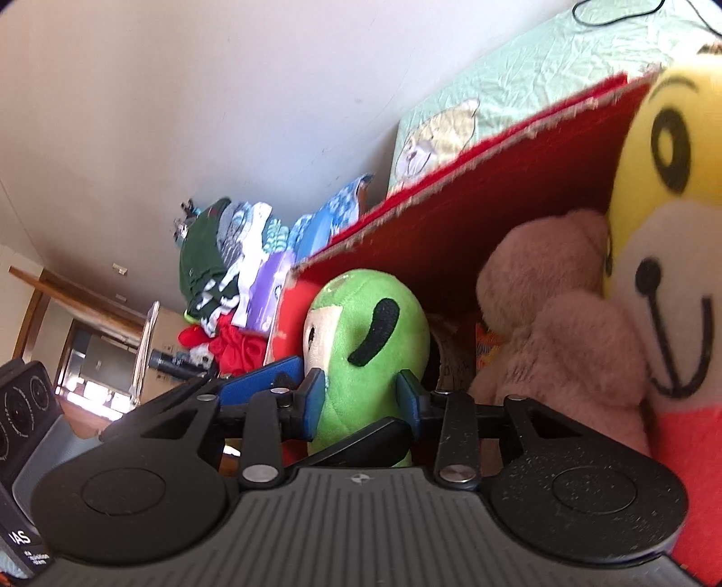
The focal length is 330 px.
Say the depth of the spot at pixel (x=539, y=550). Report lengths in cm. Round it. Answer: 3 cm
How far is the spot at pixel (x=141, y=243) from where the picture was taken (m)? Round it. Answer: 1.10 m
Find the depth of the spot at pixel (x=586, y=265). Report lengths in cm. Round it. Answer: 11 cm
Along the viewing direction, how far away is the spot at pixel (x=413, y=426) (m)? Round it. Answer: 0.10 m
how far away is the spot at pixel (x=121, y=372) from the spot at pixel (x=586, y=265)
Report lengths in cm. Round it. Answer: 424 cm
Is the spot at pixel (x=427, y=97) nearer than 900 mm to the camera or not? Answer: yes
